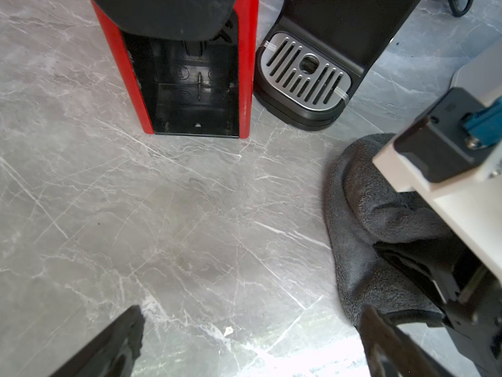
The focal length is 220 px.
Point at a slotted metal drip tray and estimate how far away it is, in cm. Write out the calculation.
Location: (307, 78)
Endpoints: (264, 49), (341, 101)
Apparent size = sqrt((341 - 264)^2 + (101 - 49)^2) = 93 px
True size: about 10.2 cm
Distance = focal length * true size / apparent size = 220 * 10.2 / 93 = 24.1 cm
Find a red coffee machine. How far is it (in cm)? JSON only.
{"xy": [183, 34], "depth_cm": 9.7}
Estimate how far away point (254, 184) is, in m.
0.23
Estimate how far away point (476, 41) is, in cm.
34.1
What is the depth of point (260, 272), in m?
0.21
